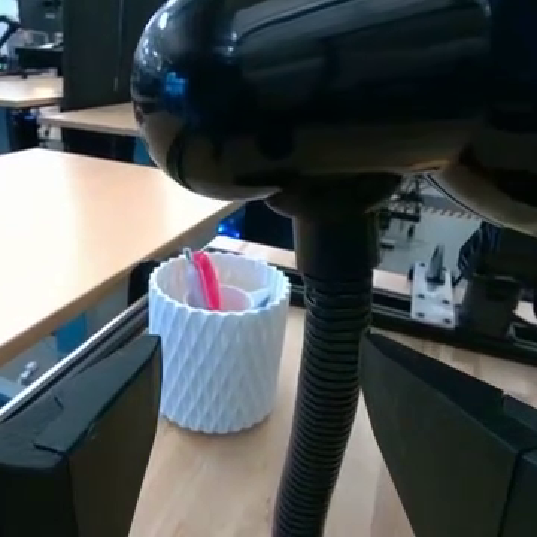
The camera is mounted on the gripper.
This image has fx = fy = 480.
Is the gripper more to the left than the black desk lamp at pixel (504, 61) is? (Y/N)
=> Y
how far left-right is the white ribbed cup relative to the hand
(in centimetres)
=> left: 1.2
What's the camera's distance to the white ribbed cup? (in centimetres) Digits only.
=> 35.6
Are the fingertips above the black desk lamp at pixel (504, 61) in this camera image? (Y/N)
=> N
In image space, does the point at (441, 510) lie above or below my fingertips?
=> below
